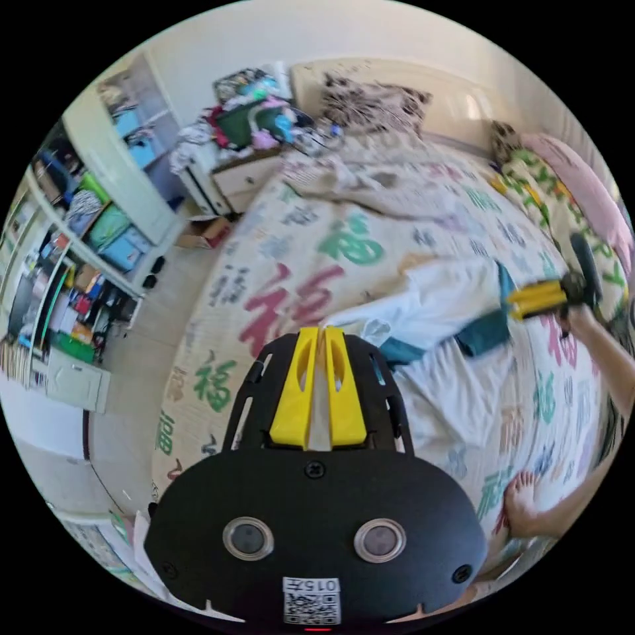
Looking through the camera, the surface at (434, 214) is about 42.3 centimetres away.
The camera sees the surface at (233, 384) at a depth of 33.8 centimetres.
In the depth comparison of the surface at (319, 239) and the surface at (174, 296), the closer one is the surface at (319, 239).
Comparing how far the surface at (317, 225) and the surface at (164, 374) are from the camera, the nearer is the surface at (317, 225).
